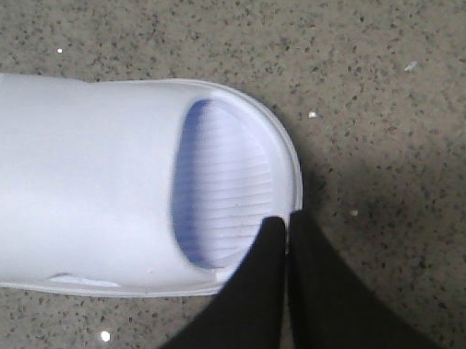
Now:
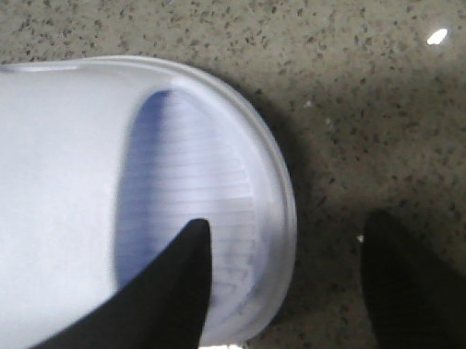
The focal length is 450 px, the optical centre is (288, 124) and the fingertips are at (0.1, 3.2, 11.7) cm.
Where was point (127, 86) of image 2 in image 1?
[180, 94]
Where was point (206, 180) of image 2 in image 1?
[234, 165]
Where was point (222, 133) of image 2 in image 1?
[247, 129]
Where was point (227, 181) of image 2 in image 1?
[250, 163]
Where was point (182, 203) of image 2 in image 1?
[215, 182]
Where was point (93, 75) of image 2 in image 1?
[155, 88]
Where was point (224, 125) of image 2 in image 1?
[249, 123]
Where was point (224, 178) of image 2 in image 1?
[248, 162]
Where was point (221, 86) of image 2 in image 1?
[248, 98]
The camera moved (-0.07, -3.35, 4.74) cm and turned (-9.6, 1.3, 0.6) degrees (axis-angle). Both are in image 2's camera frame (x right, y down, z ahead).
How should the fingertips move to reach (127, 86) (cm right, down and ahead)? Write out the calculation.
Same point in image 1: (180, 94)
Lens distortion: small
Without the rotation = (180, 94) rotated by (9.6, -1.3, -0.6) degrees = (165, 18)
Shift in y = 18 - 86 = -68 px
Pixels from centre = 18 - 124 = -106 px
Depth = (focal length * move down - pixels from centre * move ahead) / shift = (450 * (-3.35) - (-106) * 4.74) / (-68) = (-1507.5 - (-502.44)) / (-68) = -1005.06 / (-68) = 14.8 cm
Right of the camera = (x - centre x) * depth / focal length = (127 - 288) * 14.8 / 450 = -5.3 cm
Down from the camera = (y - centre y) * depth / focal length = (86 - 124) * 14.8 / 450 = -1.2 cm
From the fingertips = (right, down, depth) - fingertips = (-5.3, -1.2, 14.8) - (0.1, 3.2, 11.7) = (-5.4, -4.4, 3.1) cm
Would closing now pinch that exact spot? no
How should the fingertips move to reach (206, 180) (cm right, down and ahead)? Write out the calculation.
Same point in image 1: (234, 165)
Lens distortion: small
Without the rotation = (234, 165) rotated by (9.6, -1.3, -0.6) degrees = (224, 90)
Shift in y = 90 - 180 = -90 px
Pixels from centre = 90 - 124 = -34 px
Depth = (focal length * move down - pixels from centre * move ahead) / shift = (450 * (-3.35) - (-34) * 4.74) / (-90) = (-1507.5 - (-161.16)) / (-90) = -1346.34 / (-90) = 15.0 cm
Right of the camera = (x - centre x) * depth / focal length = (206 - 288) * 15.0 / 450 = -2.7 cm
Down from the camera = (y - centre y) * depth / focal length = (180 - 124) * 15.0 / 450 = 1.9 cm
From the fingertips = (right, down, depth) - fingertips = (-2.7, 1.9, 15.0) - (0.1, 3.2, 11.7) = (-2.8, -1.3, 3.3) cm
Would closing now pinch that exact spot? no
